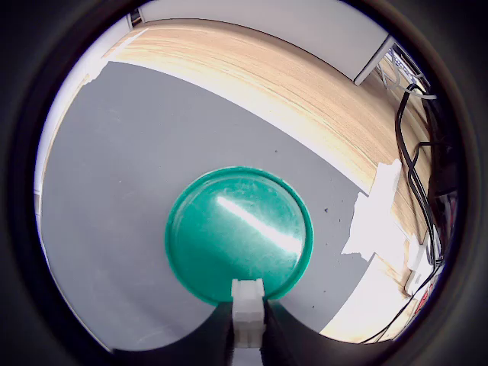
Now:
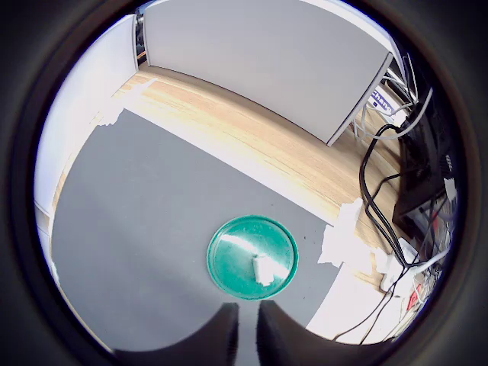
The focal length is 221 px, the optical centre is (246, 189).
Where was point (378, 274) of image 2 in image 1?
[407, 270]
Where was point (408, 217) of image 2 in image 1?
[440, 201]
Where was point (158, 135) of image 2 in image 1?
[133, 74]
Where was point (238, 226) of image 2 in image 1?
[217, 185]
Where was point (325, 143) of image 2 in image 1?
[352, 81]
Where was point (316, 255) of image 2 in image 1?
[341, 240]
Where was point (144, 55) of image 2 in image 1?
[139, 18]
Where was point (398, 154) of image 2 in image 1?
[425, 120]
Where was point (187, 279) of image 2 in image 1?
[143, 264]
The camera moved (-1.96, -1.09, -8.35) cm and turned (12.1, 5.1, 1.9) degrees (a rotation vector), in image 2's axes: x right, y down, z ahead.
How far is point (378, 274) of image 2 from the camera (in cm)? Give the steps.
Match in image 1: (407, 270)
Lens distortion: too large to triangulate
Depth ~ 20.1 cm
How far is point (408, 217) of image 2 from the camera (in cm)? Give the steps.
Match in image 1: (440, 201)
Lens distortion: too large to triangulate
Depth ~ 19.8 cm
